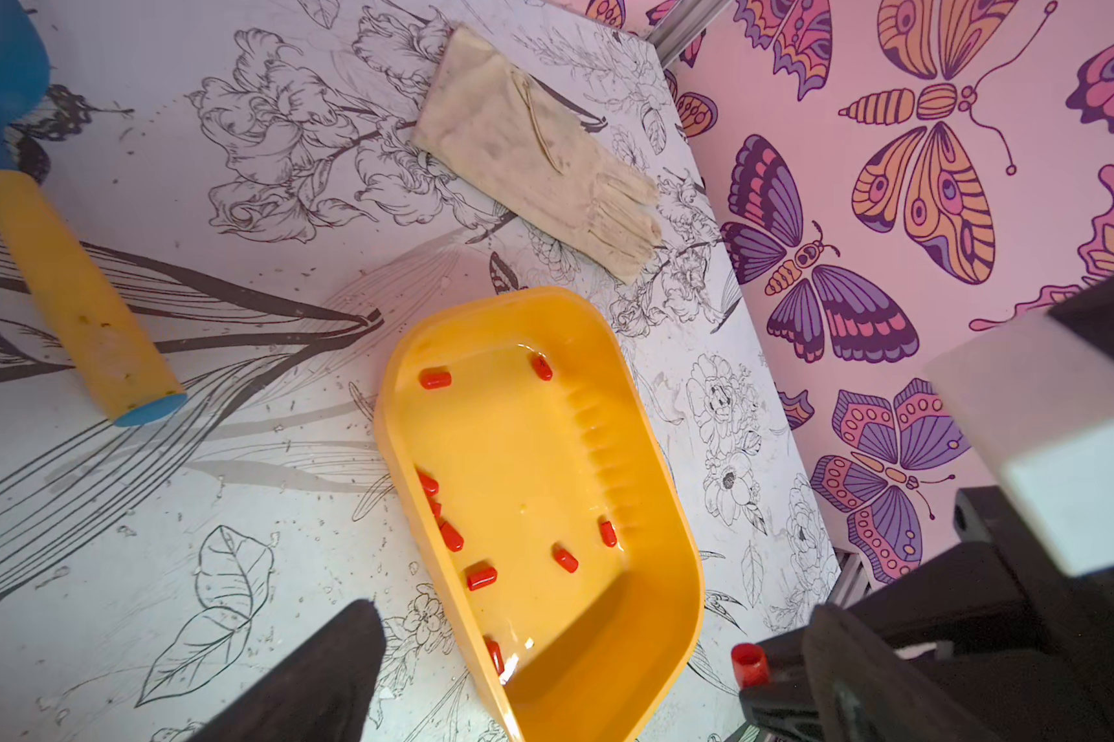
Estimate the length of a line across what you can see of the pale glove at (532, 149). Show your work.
Real span ~ 24.4 cm
Edge pixels: (433, 80), (660, 239)
Span in pixels = sqrt((660 - 433)**2 + (239 - 80)**2) = 277 px
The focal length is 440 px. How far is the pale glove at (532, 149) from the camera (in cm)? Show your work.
Depth = focal length * real span / span in pixels = 440 * 24.4 / 277 = 38.8 cm
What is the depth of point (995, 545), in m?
0.122
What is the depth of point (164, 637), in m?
0.184
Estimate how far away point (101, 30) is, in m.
0.216
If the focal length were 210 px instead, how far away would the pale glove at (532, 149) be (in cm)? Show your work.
Depth = focal length * real span / span in pixels = 210 * 24.4 / 277 = 18.5 cm
